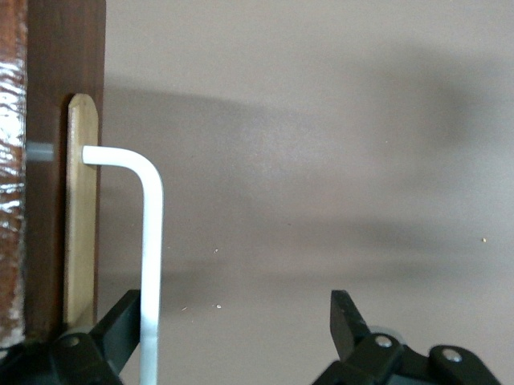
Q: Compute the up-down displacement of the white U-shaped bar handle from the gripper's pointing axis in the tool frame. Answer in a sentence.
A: According to the wrist camera, the white U-shaped bar handle sits relative to the claw's center line at 3.2 inches up.
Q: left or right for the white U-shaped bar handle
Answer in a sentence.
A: From the hand's current position, the white U-shaped bar handle is to the left.
